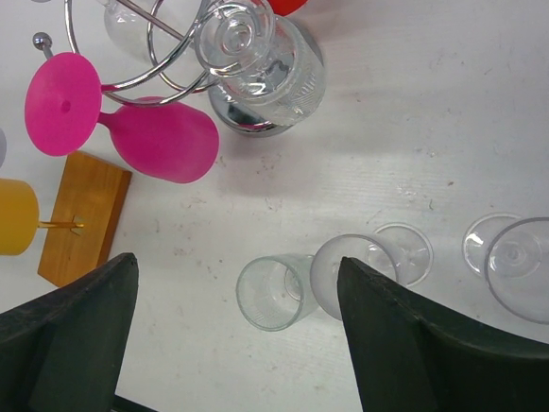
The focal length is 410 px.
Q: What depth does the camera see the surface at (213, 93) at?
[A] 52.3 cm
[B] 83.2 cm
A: [A] 52.3 cm
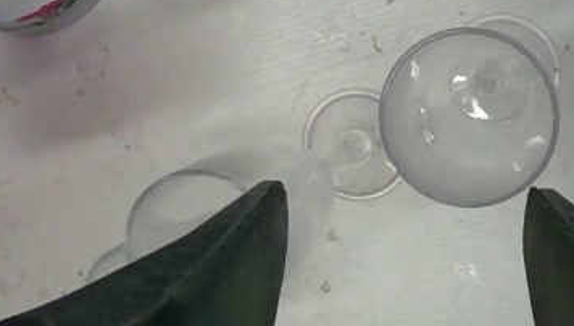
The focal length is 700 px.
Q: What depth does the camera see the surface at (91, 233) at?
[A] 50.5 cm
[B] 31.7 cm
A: [A] 50.5 cm
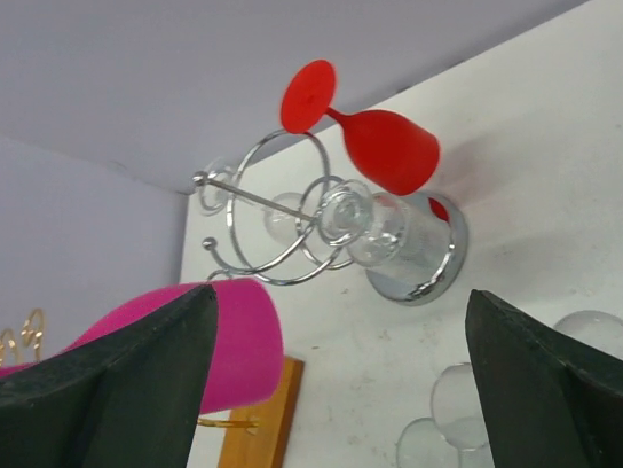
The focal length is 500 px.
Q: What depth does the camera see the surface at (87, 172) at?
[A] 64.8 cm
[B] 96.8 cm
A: [B] 96.8 cm
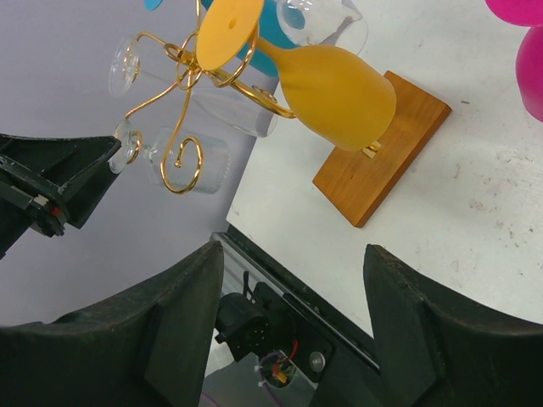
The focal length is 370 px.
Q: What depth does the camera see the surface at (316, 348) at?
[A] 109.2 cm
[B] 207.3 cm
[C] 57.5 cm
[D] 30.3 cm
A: [C] 57.5 cm
